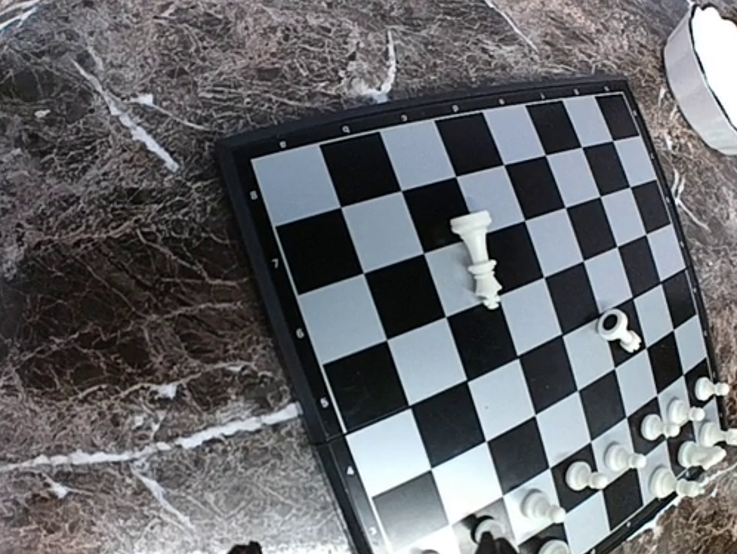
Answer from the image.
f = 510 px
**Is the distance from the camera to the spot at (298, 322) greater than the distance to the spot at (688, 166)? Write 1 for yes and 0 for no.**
0

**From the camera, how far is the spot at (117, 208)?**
around 21 centimeters

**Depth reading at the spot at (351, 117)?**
around 24 centimeters

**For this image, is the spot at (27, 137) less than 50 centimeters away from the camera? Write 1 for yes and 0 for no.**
1

